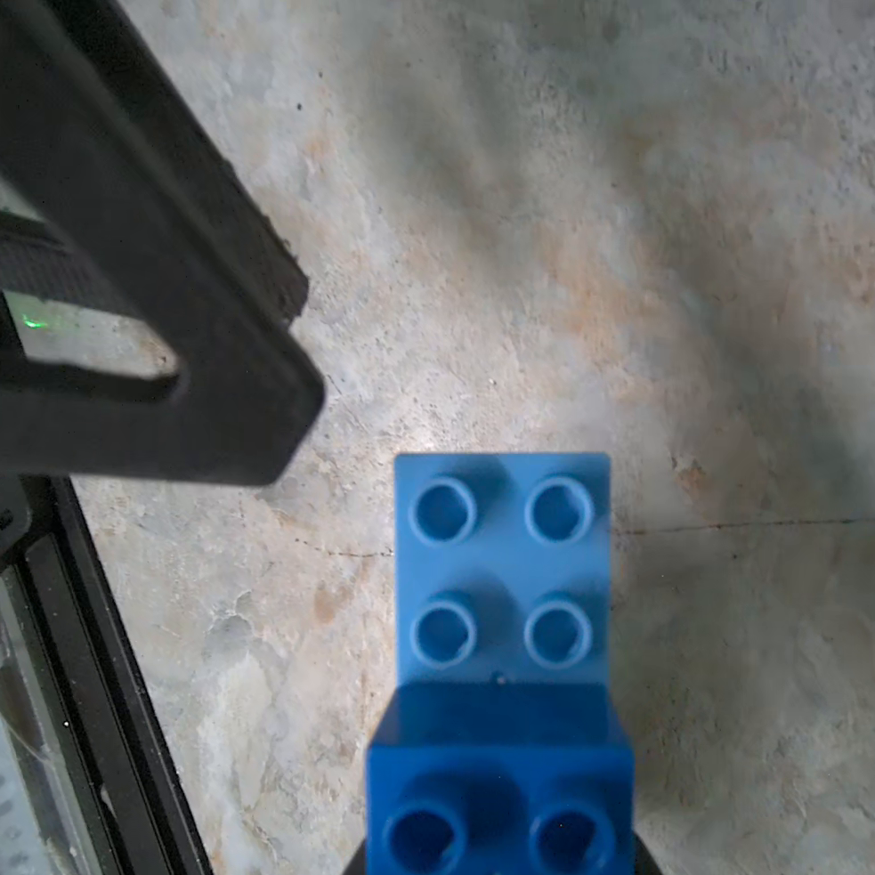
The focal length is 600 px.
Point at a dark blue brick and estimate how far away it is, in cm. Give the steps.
Pixel: (501, 854)
Edges: (368, 855), (633, 855)
Size in the image = 633 - 368 = 265 px
True size ~ 3.2 cm
Depth = focal length * true size / size in the image = 600 * 3.2 / 265 = 7.2 cm
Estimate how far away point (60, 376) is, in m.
0.063
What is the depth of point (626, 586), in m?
0.162
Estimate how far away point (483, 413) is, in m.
0.175
